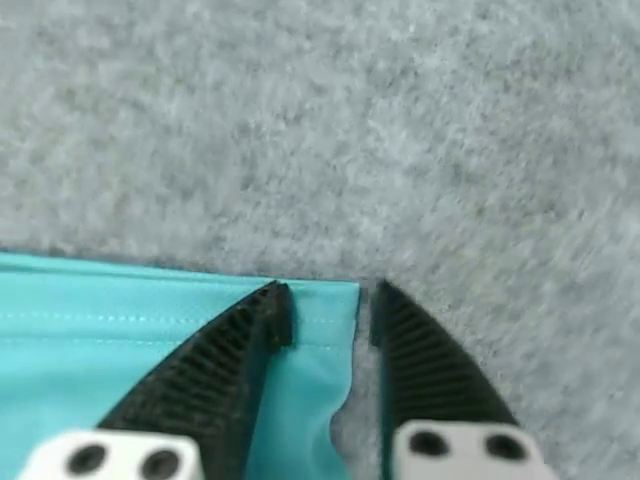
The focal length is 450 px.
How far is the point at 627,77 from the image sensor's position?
0.134 m

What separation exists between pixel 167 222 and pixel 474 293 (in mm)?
89

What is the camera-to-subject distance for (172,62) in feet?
0.372

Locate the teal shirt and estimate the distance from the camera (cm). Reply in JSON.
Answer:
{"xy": [121, 331], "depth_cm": 11.6}

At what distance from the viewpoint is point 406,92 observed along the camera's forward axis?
0.408 ft

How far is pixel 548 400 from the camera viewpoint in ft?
0.462

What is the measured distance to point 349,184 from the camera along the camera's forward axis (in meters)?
0.125

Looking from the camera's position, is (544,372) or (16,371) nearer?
(16,371)

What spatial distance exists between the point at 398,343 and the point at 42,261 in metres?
0.088

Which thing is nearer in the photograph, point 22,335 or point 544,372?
point 22,335

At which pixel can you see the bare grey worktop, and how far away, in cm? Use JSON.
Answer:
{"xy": [400, 120], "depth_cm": 12.5}

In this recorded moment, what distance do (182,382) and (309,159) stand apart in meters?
0.064

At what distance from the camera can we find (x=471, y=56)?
12.6 centimetres

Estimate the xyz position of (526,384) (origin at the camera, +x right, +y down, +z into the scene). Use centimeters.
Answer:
(6.5, 4.6, 13.9)

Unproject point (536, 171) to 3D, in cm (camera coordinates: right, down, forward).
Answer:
(6.5, -1.8, 13.3)

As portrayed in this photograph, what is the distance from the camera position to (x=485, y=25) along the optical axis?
0.412 ft

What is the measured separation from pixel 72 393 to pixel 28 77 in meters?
0.078

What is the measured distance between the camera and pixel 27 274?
0.112 meters
